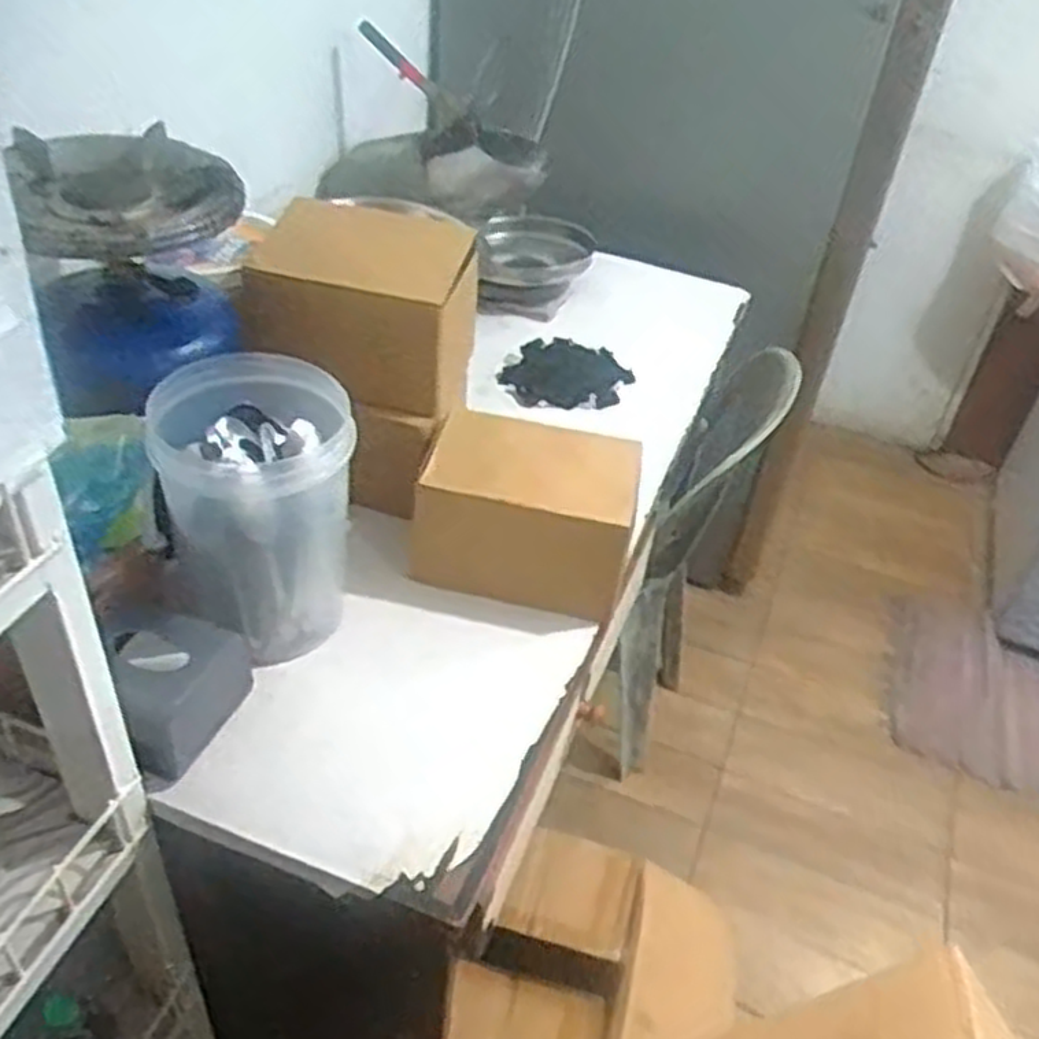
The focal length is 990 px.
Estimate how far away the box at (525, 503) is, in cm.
98.3
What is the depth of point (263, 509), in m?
0.774
